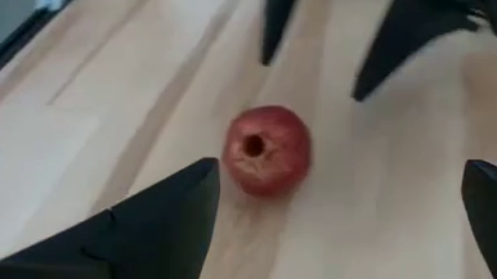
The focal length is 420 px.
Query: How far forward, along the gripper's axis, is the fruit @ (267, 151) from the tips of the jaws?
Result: 3.1 inches
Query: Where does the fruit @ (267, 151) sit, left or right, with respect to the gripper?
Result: left
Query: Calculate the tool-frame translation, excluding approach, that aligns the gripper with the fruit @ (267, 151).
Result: left 1.1 inches; down 1.3 inches
